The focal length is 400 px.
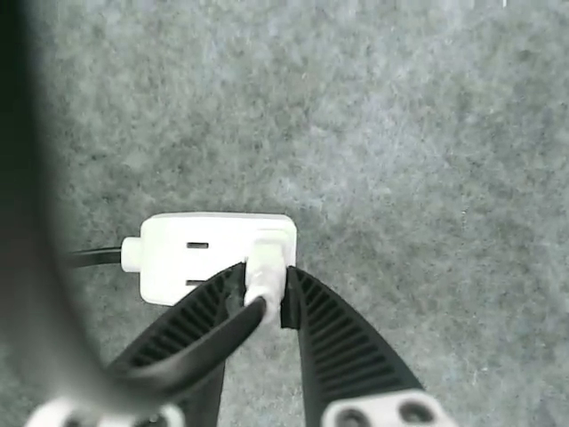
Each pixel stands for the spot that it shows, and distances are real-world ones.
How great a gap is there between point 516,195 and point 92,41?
0.151 meters

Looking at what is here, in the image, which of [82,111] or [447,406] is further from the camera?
[447,406]

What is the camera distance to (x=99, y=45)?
0.129 metres

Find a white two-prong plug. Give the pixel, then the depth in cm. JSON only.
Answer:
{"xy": [267, 264], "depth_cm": 11.7}

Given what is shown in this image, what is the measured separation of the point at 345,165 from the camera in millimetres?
138

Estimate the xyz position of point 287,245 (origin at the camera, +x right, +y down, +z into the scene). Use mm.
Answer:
(-2, 10, 126)

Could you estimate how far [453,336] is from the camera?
151 mm

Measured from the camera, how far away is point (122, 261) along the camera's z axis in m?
0.127

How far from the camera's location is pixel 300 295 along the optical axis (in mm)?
117

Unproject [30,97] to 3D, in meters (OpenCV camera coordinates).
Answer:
(-0.085, -0.038, 0.131)

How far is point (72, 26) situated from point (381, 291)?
13.6cm

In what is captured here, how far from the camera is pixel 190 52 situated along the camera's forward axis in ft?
0.426

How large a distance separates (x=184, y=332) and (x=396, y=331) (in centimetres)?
8.5

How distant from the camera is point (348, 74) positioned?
0.133 meters

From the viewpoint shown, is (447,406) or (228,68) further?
(447,406)

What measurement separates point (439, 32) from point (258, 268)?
0.314ft

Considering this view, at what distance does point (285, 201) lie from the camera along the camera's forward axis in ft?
0.458

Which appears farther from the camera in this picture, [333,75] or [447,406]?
[447,406]

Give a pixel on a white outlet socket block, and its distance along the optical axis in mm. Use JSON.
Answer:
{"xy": [209, 256], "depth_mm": 123}
